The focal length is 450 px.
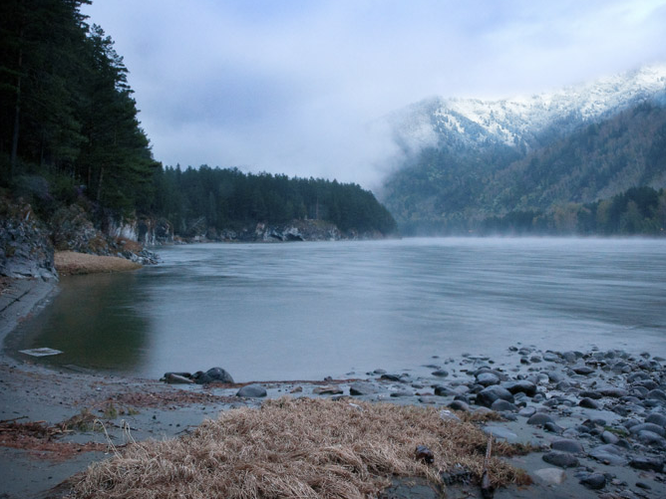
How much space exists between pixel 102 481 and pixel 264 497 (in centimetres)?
152

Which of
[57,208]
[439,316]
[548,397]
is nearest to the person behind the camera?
[548,397]

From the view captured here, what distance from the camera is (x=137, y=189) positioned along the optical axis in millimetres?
65743

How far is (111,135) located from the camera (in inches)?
1718

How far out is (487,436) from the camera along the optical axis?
5835mm

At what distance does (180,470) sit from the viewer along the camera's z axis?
14.3ft

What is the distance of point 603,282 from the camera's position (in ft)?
102

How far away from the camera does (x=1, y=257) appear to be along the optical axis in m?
22.0

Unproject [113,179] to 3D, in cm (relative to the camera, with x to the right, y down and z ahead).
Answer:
(-2357, -747, 4886)

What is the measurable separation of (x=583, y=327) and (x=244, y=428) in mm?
15438

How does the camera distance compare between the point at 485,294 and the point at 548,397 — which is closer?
the point at 548,397

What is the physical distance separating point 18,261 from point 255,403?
20999 millimetres

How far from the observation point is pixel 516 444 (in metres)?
5.70

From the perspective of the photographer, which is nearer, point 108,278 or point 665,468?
point 665,468

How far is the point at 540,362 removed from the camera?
11.9 meters

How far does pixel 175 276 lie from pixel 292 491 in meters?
32.4

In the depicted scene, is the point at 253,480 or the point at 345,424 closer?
the point at 253,480

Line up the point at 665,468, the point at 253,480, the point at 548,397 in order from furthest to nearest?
the point at 548,397 → the point at 665,468 → the point at 253,480

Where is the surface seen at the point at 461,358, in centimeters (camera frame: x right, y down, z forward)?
(363, 308, 1262)

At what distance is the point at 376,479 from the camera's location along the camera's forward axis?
14.6 ft

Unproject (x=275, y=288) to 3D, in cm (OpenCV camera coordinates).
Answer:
(-363, 249, 2874)

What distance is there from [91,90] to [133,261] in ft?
53.3

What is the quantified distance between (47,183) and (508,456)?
33.8 m
